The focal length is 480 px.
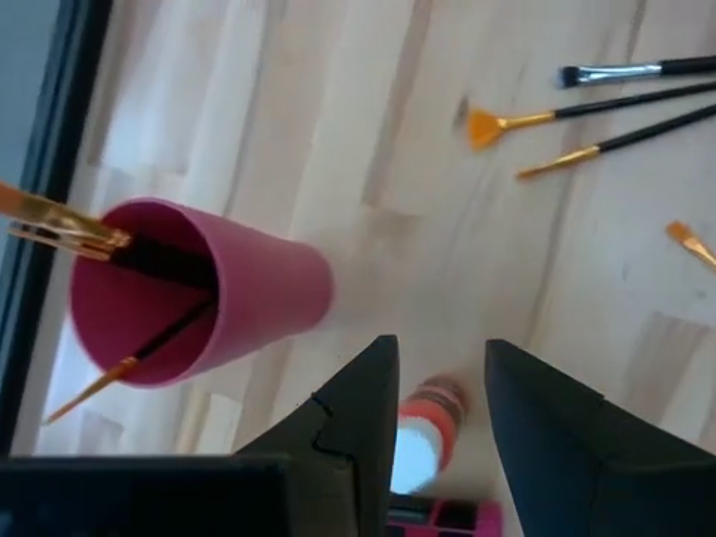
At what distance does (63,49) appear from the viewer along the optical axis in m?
0.364

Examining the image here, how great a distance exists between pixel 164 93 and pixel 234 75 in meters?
0.057

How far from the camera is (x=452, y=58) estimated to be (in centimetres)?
28.9

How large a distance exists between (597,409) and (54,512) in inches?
2.58

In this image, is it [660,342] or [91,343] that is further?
[660,342]

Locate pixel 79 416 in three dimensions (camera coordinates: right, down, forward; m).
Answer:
(-0.205, 0.110, 0.373)

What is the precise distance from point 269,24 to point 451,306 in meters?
0.223

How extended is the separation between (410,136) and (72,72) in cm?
25.4

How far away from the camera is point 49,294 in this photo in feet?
1.261

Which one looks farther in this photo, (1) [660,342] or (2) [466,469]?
(2) [466,469]

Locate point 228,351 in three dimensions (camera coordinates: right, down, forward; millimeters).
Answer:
(-53, 34, 205)

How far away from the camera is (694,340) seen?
242 millimetres

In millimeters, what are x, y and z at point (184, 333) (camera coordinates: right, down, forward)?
(-81, 30, 233)

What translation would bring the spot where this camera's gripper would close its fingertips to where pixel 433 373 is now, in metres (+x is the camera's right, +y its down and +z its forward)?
(0.026, 0.043, 0.179)

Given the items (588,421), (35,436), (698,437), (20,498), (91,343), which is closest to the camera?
(20,498)

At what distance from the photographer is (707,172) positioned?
242mm

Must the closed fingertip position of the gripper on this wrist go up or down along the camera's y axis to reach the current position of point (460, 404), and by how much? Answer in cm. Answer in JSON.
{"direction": "down", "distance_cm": 5.7}

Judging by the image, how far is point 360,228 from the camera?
1.000ft

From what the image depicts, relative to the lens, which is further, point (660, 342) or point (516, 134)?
point (516, 134)

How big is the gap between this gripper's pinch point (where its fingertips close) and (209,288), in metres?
0.159

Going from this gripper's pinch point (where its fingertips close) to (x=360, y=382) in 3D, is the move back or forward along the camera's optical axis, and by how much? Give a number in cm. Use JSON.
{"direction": "back", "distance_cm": 2.7}

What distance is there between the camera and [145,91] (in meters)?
0.360

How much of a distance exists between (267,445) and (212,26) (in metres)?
0.351

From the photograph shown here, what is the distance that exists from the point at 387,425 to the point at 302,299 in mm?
183

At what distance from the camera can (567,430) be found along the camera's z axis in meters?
0.063

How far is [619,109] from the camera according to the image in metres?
0.257

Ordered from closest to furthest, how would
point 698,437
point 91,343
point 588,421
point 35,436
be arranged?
point 588,421, point 91,343, point 698,437, point 35,436
